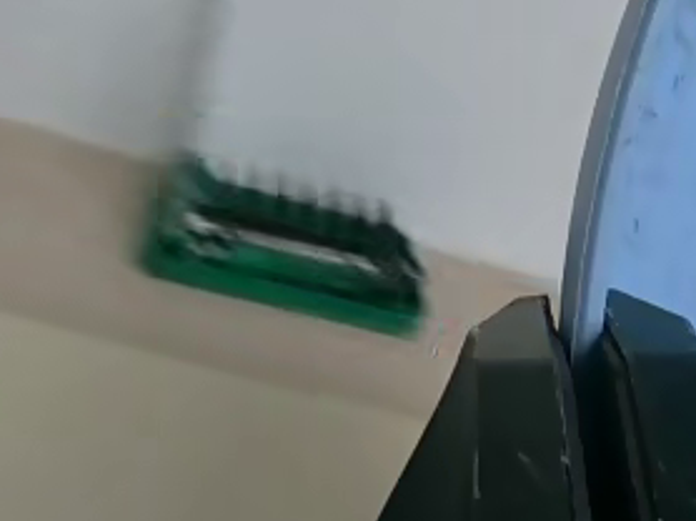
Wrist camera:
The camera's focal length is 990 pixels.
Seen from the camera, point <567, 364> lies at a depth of 83mm.
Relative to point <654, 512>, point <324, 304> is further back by 451mm.
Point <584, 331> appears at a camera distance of 86mm.
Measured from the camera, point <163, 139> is 587mm away.
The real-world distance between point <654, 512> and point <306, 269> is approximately 463mm.
